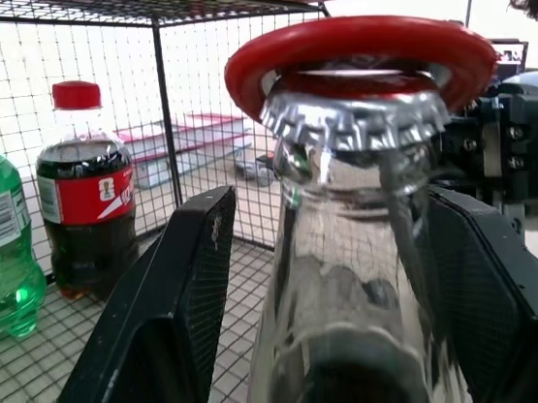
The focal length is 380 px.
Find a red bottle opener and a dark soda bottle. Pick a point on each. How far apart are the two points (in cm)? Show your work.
Red bottle opener: pixel (381, 45), depth ~ 5.9 cm
Dark soda bottle: pixel (83, 170), depth ~ 26.3 cm
Offset in the image plane ~ 15.8 cm
Depth offset = 26.3 - 5.9 = 20.4 cm
Total distance = sqrt(offset in the image plane**2 + depth offset**2) = sqrt(15.8**2 + 20.4**2) = 25.8 cm
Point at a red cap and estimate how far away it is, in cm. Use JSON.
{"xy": [75, 93], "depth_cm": 24.6}
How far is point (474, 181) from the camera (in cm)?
14.7
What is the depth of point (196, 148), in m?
0.59
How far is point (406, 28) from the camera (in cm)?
5.5
